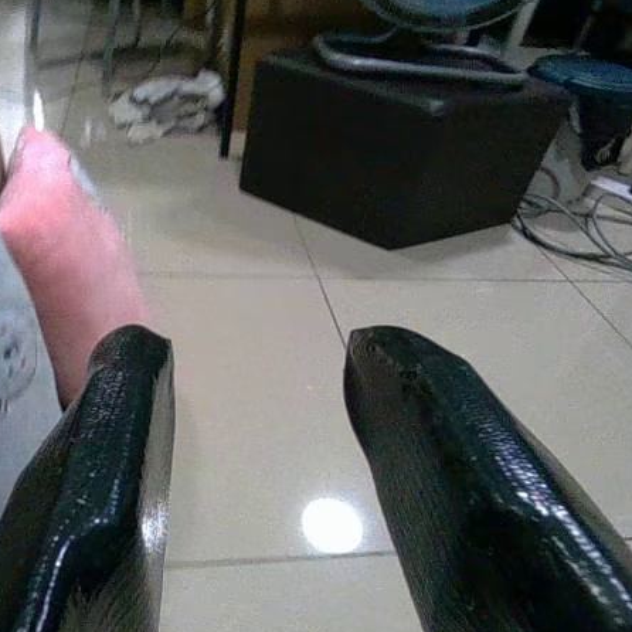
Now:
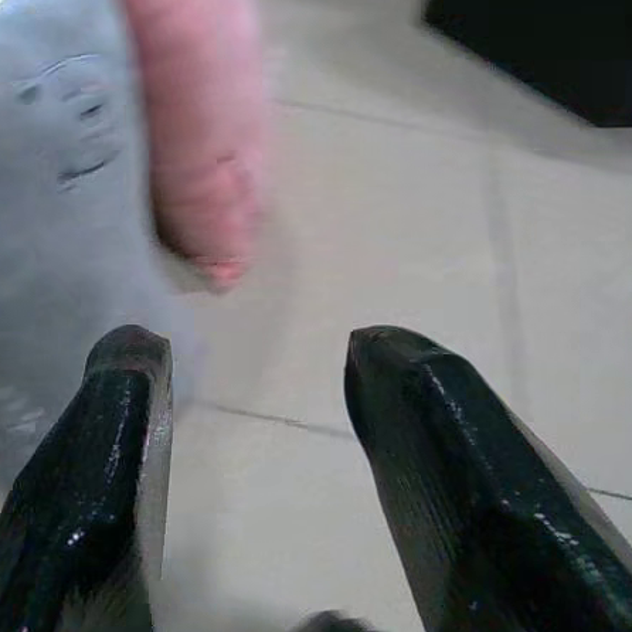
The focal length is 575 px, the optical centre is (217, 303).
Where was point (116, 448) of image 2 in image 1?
on the gripper
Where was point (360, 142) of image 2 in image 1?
[219, 297]
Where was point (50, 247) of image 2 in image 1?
out of view
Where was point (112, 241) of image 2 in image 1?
hidden
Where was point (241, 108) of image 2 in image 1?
[120, 303]
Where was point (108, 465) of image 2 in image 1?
on the gripper
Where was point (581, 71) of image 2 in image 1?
[371, 210]
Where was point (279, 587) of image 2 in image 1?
out of view
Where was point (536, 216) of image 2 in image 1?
hidden
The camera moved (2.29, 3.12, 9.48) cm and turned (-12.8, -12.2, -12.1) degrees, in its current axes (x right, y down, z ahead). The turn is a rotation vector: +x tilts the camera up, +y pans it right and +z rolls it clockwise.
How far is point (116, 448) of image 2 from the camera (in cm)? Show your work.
Same point in image 1: it moves with the camera, so can't triangulate
Depth ~ 6.3 cm
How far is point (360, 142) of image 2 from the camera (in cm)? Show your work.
Same point in image 1: (219, 297)
Lens distortion: small
Without the rotation = (219, 297) rotated by (12.8, 12.2, 12.1) degrees = (360, 179)
Shift in y = 179 - 142 = 37 px
Pixels from centre = 179 - 303 = -124 px
Depth = (focal length * move down - pixels from centre * move ahead) / shift = (575 * 3.12 - (-124) * 9.48) / 37 = (1794 - (-1175.52)) / 37 = 2969.52 / 37 = 80.3 cm
